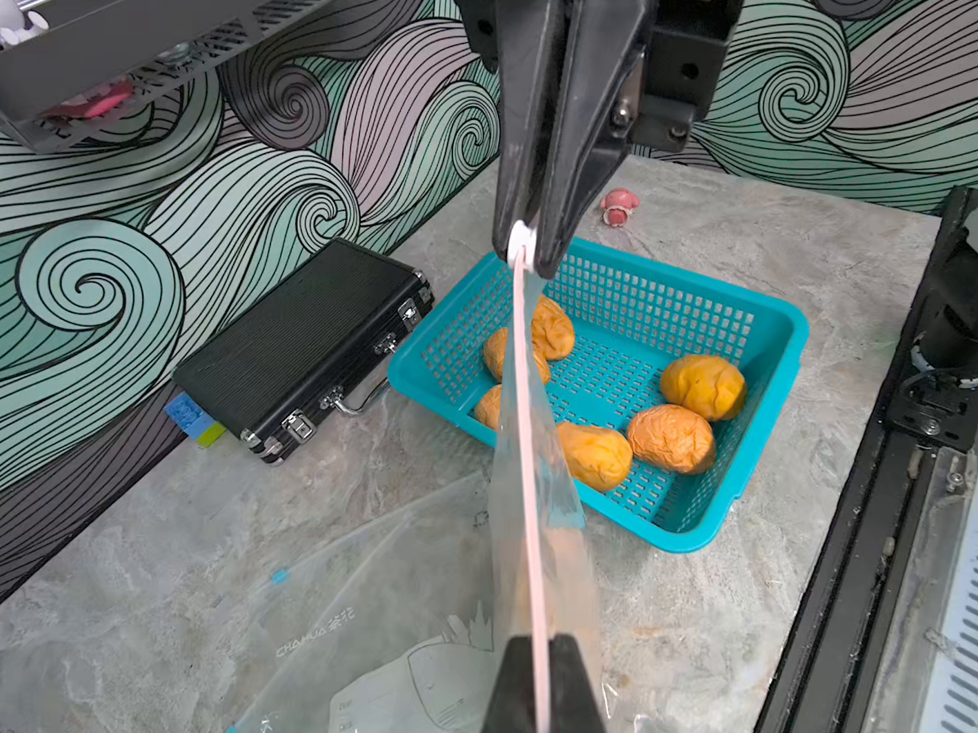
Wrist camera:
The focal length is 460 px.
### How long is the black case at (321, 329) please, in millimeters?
Looks like 290 millimeters.

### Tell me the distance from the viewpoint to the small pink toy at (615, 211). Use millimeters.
Looks like 711 millimeters.

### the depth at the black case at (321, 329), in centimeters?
I'd say 60.5 centimeters.

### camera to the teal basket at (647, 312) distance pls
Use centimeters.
About 53.6 centimeters.

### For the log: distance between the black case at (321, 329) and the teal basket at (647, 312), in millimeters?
It comes to 415 millimeters.

